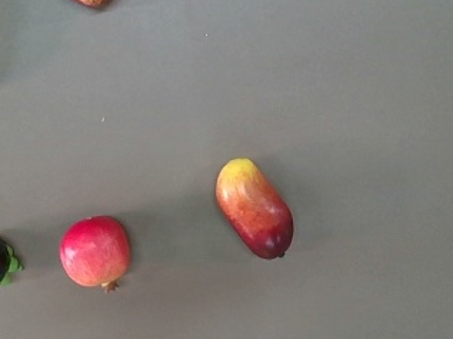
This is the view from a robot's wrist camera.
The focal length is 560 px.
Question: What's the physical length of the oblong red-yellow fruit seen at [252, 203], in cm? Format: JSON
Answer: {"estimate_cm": 11.4}

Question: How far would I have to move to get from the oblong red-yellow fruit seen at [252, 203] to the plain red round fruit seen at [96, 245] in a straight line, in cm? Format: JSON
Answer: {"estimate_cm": 17.4}

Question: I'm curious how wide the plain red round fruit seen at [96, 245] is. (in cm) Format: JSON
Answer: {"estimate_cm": 7.5}

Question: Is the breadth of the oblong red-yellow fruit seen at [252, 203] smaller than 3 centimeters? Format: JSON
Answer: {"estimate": false}

